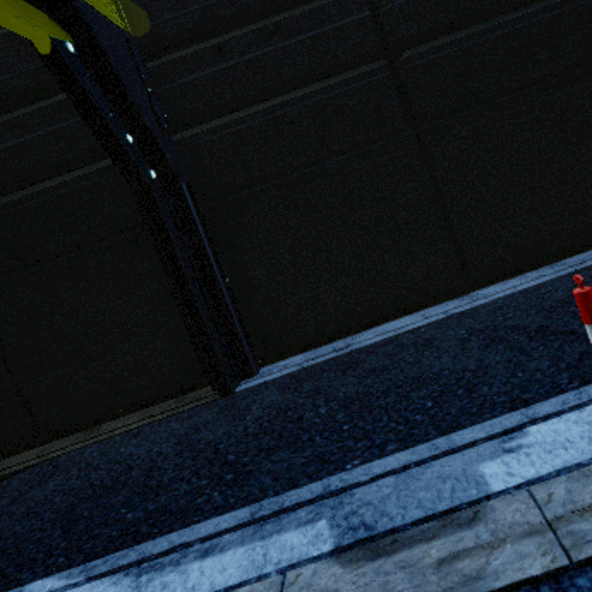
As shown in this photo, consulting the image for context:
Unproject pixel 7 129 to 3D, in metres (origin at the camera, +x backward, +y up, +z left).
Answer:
(-7.00, 2.07, 3.46)

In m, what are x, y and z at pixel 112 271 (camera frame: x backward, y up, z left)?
(-7.40, 0.35, 2.30)

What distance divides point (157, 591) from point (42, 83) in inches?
236

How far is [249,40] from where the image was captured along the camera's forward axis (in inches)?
256

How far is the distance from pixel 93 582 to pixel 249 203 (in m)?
4.53

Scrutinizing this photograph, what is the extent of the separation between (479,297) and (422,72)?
2.82 m

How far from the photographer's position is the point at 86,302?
7507 millimetres

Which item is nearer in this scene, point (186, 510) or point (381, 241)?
point (186, 510)

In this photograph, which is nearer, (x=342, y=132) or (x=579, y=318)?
(x=579, y=318)

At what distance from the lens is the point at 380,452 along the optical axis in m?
3.68

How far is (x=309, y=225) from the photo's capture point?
7.02 m

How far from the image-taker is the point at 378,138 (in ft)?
22.1

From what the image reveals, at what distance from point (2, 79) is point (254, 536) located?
6282 mm

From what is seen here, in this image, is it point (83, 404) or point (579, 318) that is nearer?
point (579, 318)

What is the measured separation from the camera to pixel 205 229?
676cm

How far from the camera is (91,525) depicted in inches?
176

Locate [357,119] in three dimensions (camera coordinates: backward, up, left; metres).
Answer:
(-6.51, 2.18, -0.78)

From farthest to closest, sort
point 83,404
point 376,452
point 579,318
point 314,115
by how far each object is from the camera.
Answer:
point 83,404
point 314,115
point 579,318
point 376,452

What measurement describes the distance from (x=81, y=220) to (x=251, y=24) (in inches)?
126

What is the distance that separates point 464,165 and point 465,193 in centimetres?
35

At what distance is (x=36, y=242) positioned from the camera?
721 cm

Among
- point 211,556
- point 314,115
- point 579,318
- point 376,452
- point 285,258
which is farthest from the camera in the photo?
point 285,258

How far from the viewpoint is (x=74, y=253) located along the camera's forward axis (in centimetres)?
741
